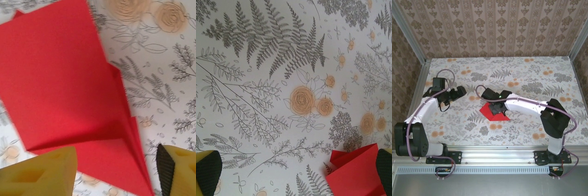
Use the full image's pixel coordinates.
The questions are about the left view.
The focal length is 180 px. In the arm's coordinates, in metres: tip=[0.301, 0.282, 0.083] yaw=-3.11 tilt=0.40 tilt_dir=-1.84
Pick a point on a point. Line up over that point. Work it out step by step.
Point: at (144, 184)
Where the gripper would land: (109, 125)
Gap right in the picture: about 0.032 m
Gap up in the picture: about -0.061 m
Picture right, in the arm's axes = (cos(yaw), sin(yaw)) = (cos(-3.11), sin(-3.11)) = (-1.000, -0.032)
Picture up, in the arm's axes = (-sin(yaw), cos(yaw)) = (0.032, -1.000)
Move = gap right * picture right + gap up * picture up = 0.032 * (-1.000, -0.032) + (-0.061) * (0.032, -1.000) = (-0.034, 0.060) m
New position = tip + move = (0.301, 0.282) + (-0.034, 0.060) = (0.267, 0.342) m
Length of the move = sqrt((-0.034)^2 + 0.060^2) = 0.069 m
Lined up already (within 0.02 m)? 0.069 >= 0.02, so no
